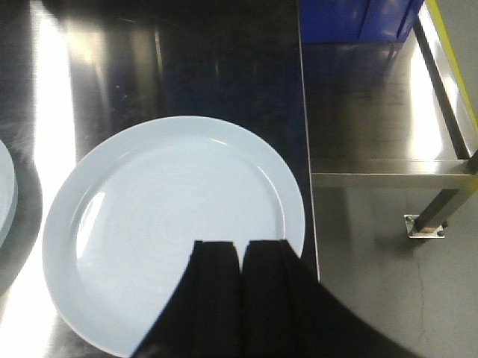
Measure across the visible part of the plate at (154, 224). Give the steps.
Physical size ≈ 18.1 cm
Edge pixels: (48, 289), (277, 152)
Apparent size = √((277 - 48)² + (289 - 152)²) = 267 px
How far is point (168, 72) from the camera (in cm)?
37.5
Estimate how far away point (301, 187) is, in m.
0.294
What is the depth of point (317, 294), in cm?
8.5
